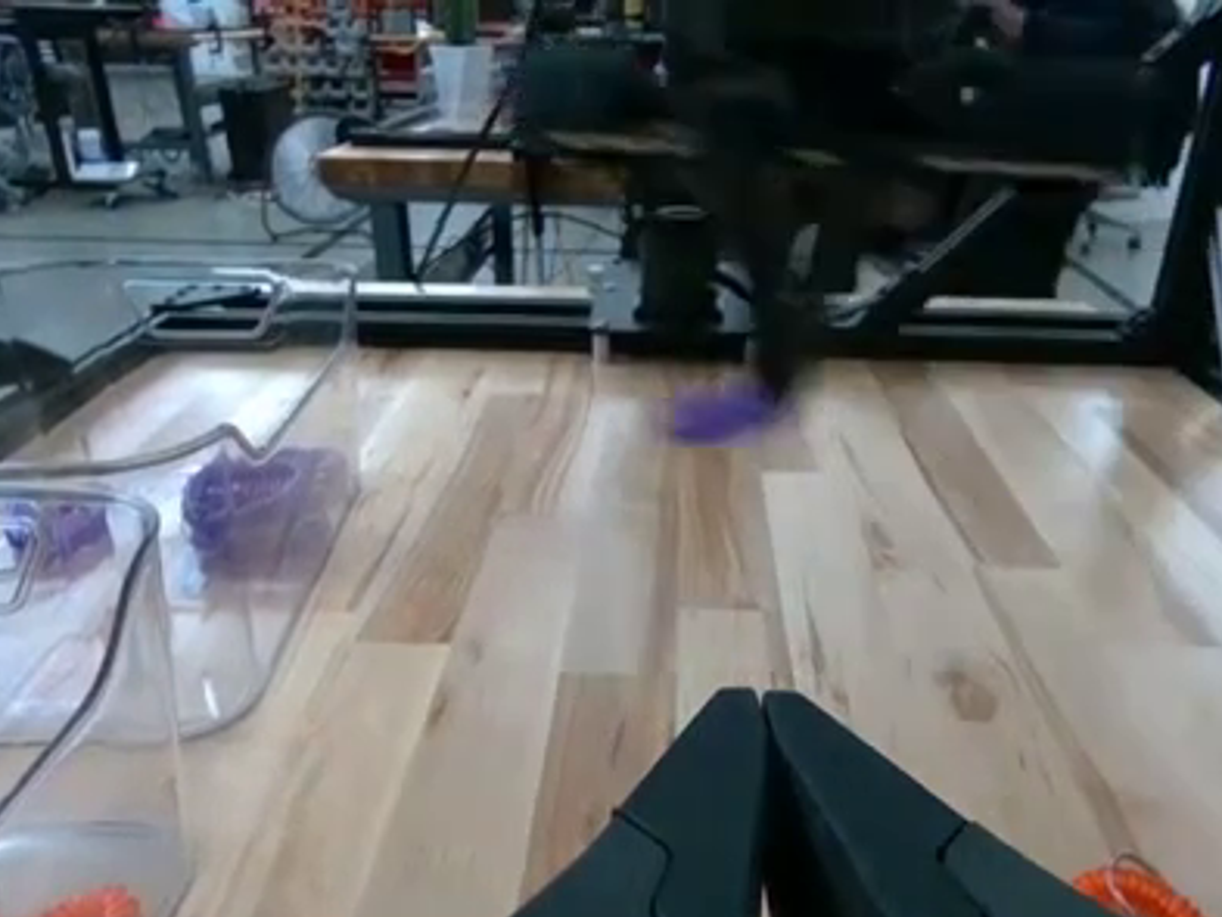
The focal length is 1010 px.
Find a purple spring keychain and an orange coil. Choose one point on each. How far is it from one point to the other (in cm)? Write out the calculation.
Purple spring keychain: pixel (76, 542), depth ≈ 27.5 cm
Orange coil: pixel (1161, 903), depth ≈ 25.7 cm
Offset across the image ≈ 30.4 cm
Depth offset = 27.5 - 25.7 = 1.8 cm
Total distance = √(offset across the image² + depth offset²) = √(30.4² + 1.8²) = 30.5 cm
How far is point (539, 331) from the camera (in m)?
0.71
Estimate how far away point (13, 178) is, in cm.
365.1
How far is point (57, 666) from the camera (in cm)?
30.2
